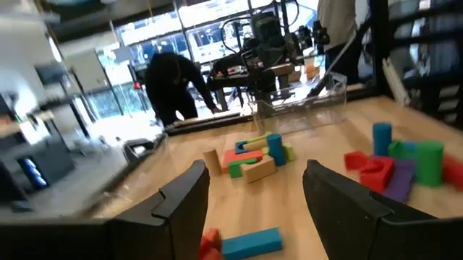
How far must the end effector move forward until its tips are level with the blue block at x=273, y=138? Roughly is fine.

~31 centimeters

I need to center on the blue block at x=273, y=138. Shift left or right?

Right

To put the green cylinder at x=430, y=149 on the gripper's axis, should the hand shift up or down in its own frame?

Down

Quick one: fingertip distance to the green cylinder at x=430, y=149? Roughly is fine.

~32 centimeters

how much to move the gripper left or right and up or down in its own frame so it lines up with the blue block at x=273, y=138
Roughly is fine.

Right by 6 centimeters / down by 10 centimeters

